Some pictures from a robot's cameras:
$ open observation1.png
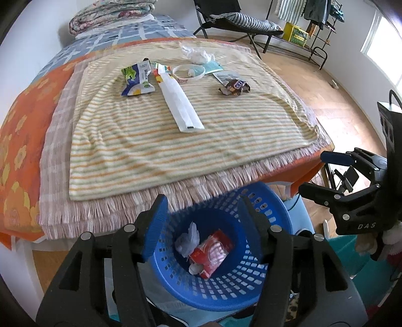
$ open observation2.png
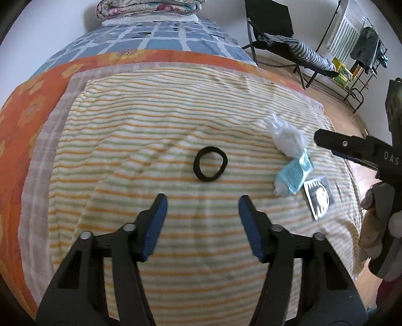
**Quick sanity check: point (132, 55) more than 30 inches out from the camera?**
Nope.

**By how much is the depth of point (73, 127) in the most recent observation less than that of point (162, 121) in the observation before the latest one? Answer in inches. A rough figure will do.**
3 inches.

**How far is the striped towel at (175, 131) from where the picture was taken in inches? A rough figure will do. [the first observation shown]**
9 inches.

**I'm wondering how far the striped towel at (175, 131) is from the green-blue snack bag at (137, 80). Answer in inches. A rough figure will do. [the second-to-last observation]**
6 inches.

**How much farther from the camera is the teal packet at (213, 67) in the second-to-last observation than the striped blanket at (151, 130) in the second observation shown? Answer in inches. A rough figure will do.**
6 inches.

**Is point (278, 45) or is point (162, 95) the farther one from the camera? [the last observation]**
Point (278, 45).

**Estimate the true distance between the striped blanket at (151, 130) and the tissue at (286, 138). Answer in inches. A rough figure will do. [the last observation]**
7 inches.

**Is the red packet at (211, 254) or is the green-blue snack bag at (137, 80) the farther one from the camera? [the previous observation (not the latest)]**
The red packet.

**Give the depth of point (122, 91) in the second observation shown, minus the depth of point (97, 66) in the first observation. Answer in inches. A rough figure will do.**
-4 inches.

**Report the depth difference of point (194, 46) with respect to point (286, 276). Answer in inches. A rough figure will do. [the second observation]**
16 inches.

